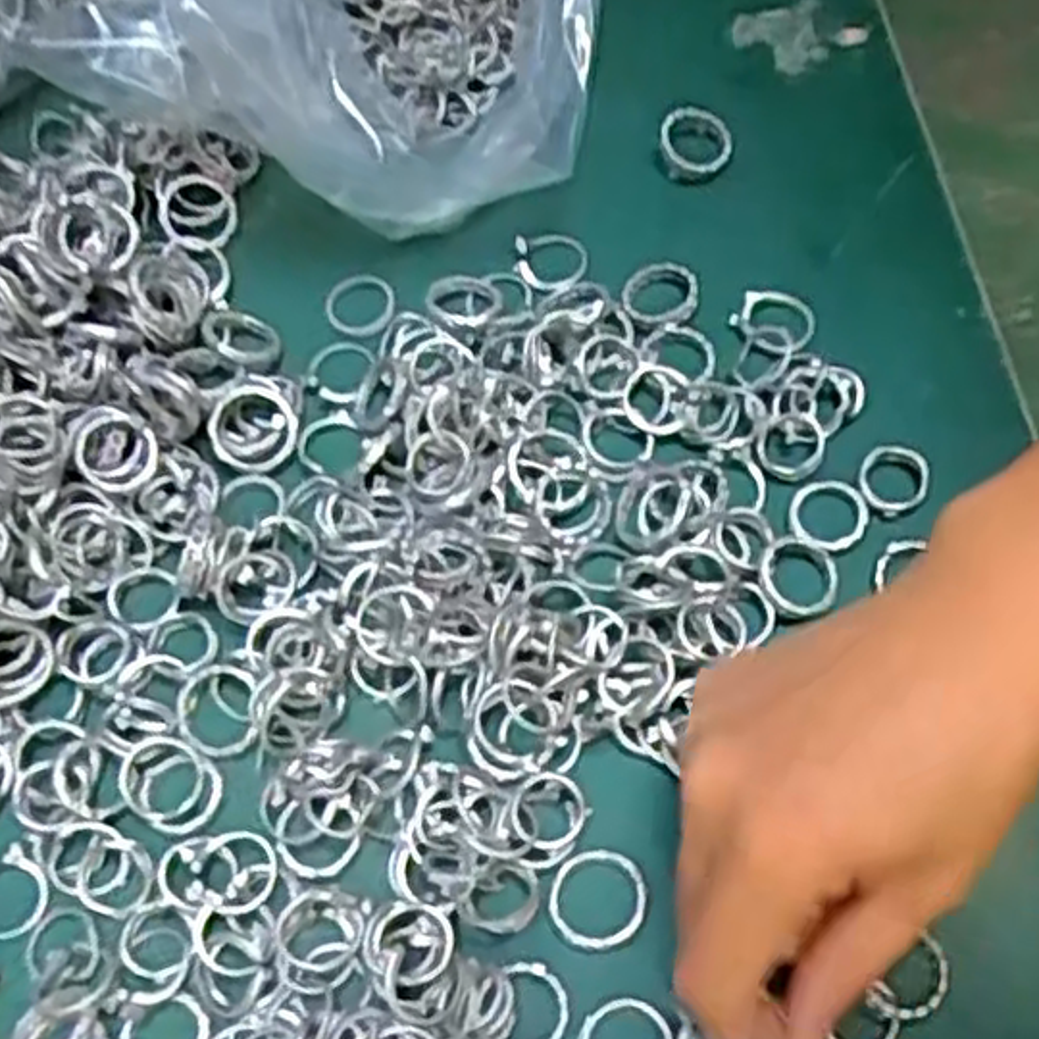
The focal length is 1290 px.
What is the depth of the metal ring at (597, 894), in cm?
33.1
